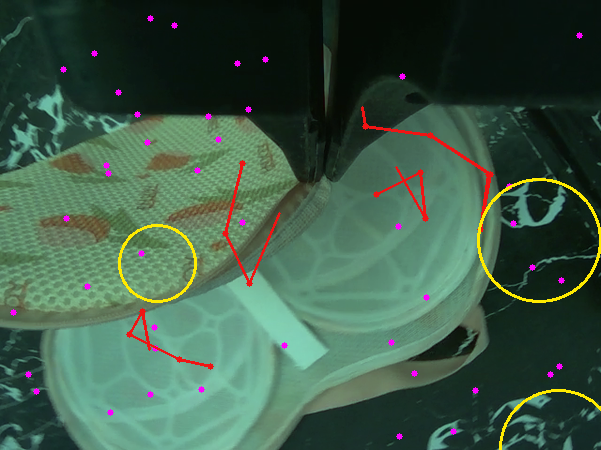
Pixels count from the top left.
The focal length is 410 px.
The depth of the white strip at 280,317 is 25.2 cm.
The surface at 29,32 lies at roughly 28.4 cm from the camera.
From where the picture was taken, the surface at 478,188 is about 23.0 cm away.
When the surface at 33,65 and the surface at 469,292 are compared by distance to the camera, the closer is the surface at 469,292.
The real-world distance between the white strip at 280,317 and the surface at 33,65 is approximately 25.0 cm.
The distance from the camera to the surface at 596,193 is 22.0 cm.
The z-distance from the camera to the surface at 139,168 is 17.0 cm.
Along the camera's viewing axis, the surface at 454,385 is 24.9 cm out.
